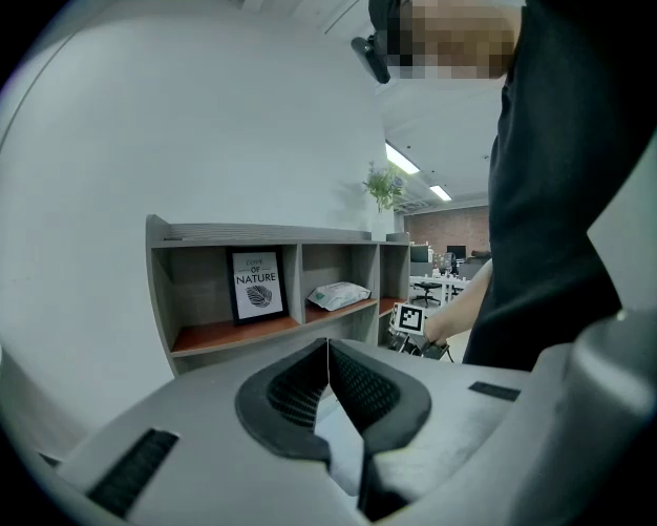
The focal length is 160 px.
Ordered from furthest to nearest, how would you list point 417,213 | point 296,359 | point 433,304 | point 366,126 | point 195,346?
1. point 417,213
2. point 433,304
3. point 366,126
4. point 195,346
5. point 296,359

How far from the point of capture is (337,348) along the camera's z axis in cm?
9.4

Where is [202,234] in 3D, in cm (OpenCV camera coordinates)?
(-31.6, -7.1, 33.4)

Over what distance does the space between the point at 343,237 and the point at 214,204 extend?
0.451 metres

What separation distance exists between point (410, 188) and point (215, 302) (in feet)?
14.768

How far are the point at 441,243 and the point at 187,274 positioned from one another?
5579 mm

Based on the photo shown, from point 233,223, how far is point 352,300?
0.434 m

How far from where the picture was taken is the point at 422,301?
11.073 ft

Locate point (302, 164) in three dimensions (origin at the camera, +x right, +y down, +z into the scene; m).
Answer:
(-0.090, -0.347, 0.502)

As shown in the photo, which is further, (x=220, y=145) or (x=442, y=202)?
(x=442, y=202)

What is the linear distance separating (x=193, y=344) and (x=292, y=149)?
627 millimetres

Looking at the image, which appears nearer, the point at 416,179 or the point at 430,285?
the point at 416,179

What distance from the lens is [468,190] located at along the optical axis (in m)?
3.282

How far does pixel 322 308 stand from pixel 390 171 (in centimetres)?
55.3

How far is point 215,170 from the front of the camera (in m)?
0.344

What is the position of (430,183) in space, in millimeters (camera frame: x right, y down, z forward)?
(2490, -1943, 3243)

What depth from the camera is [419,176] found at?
111.82 inches

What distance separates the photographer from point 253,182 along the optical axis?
0.410 metres

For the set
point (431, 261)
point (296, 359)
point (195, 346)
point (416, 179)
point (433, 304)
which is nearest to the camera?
point (296, 359)

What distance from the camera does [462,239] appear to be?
3.892 metres

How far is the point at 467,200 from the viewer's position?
11.947ft

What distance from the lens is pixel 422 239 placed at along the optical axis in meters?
4.712

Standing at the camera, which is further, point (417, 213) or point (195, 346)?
point (417, 213)
